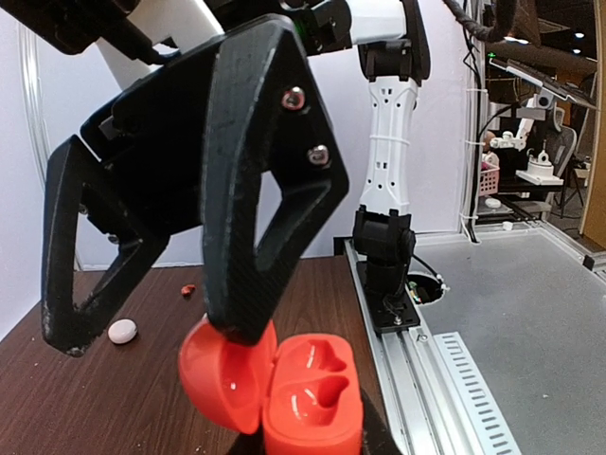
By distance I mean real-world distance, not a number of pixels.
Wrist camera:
> What's the length of the vector from the point at (525, 263) to the point at (388, 130)? Use a full sentence.
A straight line from the point at (525, 263) to the point at (388, 130) would be 41.1 cm long.
> What's the camera depth reading for the point at (469, 337)? Use a full sentence.
The camera's distance to the point at (469, 337) comes out to 39.6 cm.
> Find the depth of the point at (297, 230). Use a full sentence.
From where the picture was taken, the point at (297, 230) is about 8.6 cm away.
> how far is it the point at (330, 162) to the point at (469, 337)
Use a full sentence.
The segment joining the point at (330, 162) and the point at (469, 337) has a length of 40.1 cm.
> How far are the point at (37, 172) and the point at (297, 230) from each other? Use a full sentence.
From the point at (37, 172) to the point at (297, 230) it is 86.4 cm.
> the point at (388, 130) further than 90 cm from cam
Return a boolean.
false
> Can you tell me which is farther away, the point at (525, 263) or the point at (330, 162)? Use a full sentence.
For the point at (525, 263) versus the point at (330, 162), the deeper object is the point at (525, 263).
